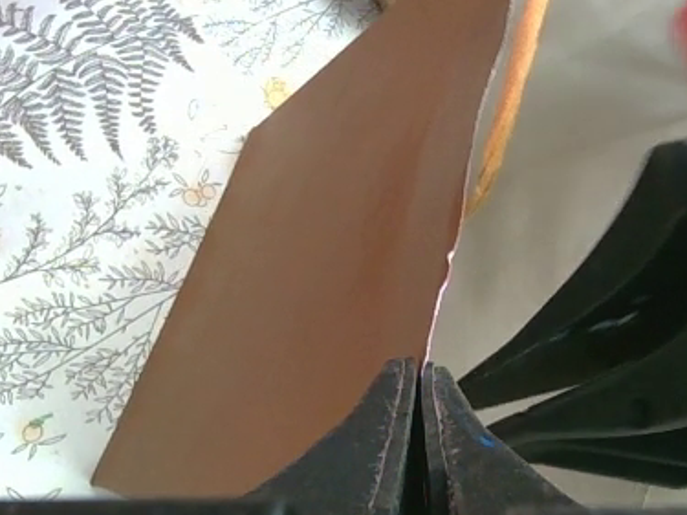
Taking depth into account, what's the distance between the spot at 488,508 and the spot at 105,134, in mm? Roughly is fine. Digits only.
346
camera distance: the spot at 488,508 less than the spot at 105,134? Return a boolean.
True
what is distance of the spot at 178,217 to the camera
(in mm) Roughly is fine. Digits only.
394
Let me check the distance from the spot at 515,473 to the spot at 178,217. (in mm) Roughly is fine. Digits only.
331
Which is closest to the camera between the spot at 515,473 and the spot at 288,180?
spot at 515,473
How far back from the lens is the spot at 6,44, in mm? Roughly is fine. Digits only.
361
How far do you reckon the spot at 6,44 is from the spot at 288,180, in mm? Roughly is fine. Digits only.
163
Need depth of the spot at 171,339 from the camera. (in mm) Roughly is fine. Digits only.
351
